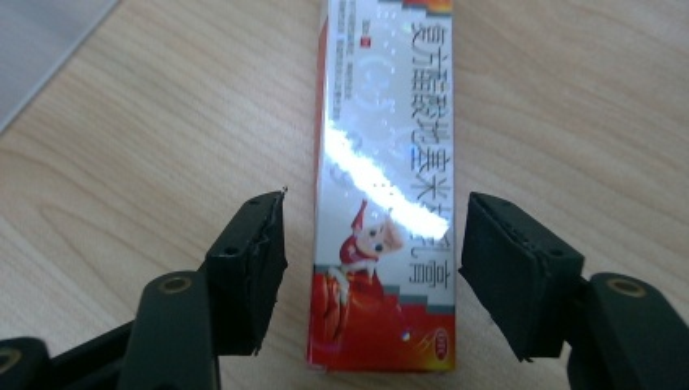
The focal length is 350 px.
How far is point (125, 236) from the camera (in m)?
0.12
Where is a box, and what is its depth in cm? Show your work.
Position in the image: (381, 324)
Endpoints: (317, 186), (452, 186)
Span in the image = 452 - 317 = 135 px
Physical span ≈ 3.9 cm
Distance = focal length * physical span / span in the image = 350 * 3.9 / 135 = 10.1 cm
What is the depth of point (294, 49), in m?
0.13
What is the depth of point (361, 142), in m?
0.11
